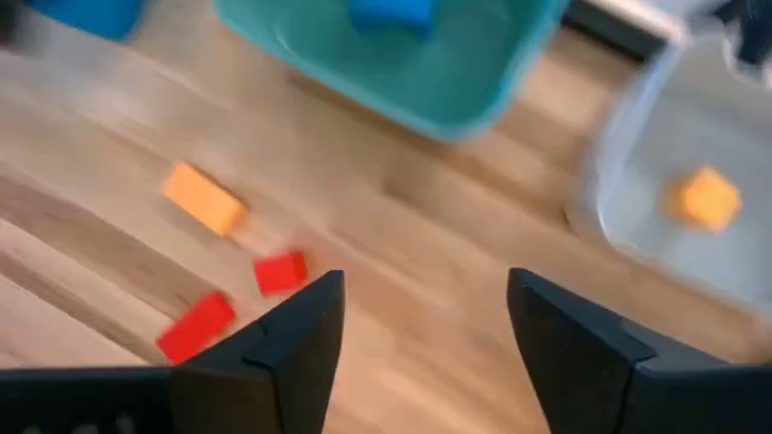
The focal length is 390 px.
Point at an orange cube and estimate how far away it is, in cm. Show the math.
Pixel: (199, 197)
Opposite edges: (170, 174), (236, 223)
Size in the image = sqrt((236 - 170)**2 + (223 - 174)**2) = 82 px
Actual size ~ 6.6 cm
Distance = focal length * actual size / size in the image = 390 * 6.6 / 82 = 31.4 cm
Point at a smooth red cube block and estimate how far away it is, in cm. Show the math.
Pixel: (205, 321)
Opposite edges: (166, 353), (228, 302)
Size in the image = sqrt((228 - 166)**2 + (353 - 302)**2) = 80 px
Actual size ~ 6.4 cm
Distance = focal length * actual size / size in the image = 390 * 6.4 / 80 = 31.2 cm
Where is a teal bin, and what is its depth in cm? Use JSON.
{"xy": [438, 80], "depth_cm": 31.3}
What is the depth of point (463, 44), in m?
0.310
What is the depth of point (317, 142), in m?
0.325
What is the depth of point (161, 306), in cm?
33.1
